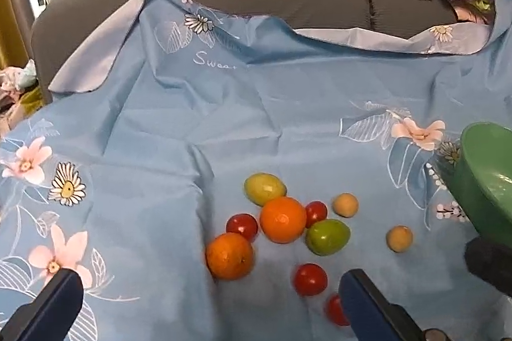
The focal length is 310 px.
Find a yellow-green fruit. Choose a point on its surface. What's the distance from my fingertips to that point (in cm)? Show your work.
Where the fingertips would meet: at (214, 264), depth: about 13.1 cm
Yellow-green fruit: at (262, 187), depth: about 31.7 cm
Ahead = object depth - fingertip depth = 31.7 - 13.1 = 18.6 cm
Right of the fingertips: about 5.0 cm
Down from the fingertips: about -3.1 cm
Total distance = sqrt(ahead^2 + right^2 + down^2) = sqrt(18.6^2 + 5.0^2 + (-3.1)^2) = 19.5 cm
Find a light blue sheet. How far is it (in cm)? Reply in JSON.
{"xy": [201, 99], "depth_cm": 47.3}
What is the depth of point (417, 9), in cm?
53.7
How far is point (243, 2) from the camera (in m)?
0.540
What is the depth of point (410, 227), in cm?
28.7
